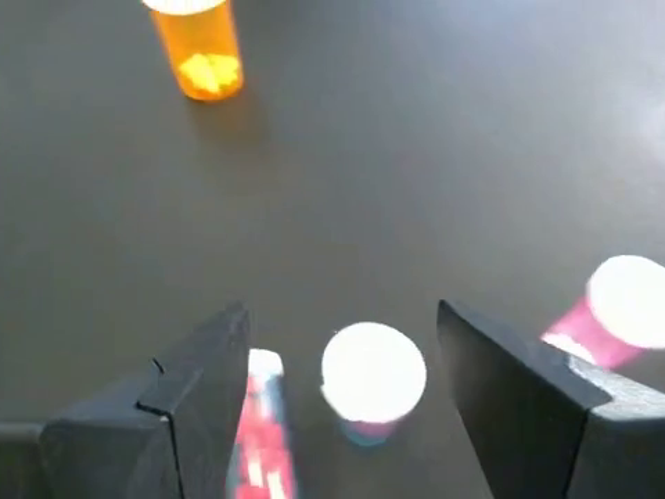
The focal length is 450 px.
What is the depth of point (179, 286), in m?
0.213
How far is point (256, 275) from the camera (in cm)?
21.4
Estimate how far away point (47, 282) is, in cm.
21.9
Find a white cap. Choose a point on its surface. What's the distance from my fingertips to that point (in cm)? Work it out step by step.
Where the fingertips would meet: at (355, 325), depth ~ 10.9 cm
White cap: at (373, 373), depth ~ 12.4 cm
Forward = object depth - fingertip depth = 12.4 - 10.9 = 1.5 cm
Right of the fingertips ~ 0.6 cm
Down from the fingertips ~ 1.6 cm
Straight-line distance = sqrt(forward**2 + right**2 + down**2) = sqrt(1.5**2 + 0.6**2 + 1.6**2) = 2.3 cm
